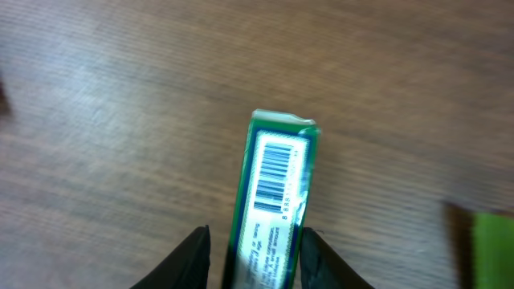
**Question:** sideways offset the green snack packet near <271, 199> vs gripper
I need it in inches.
**Answer:** Right 0.2 inches

**Question:** Could you estimate how far the green snack packet near <271, 199> is from the camera? I need it in inches.
**Answer:** 3.3 inches

**Question:** In the eye-in-hand camera, how far vertically is the green snack packet near <271, 199> from the gripper's approach line? I need it in inches.
**Answer:** Up 0.8 inches

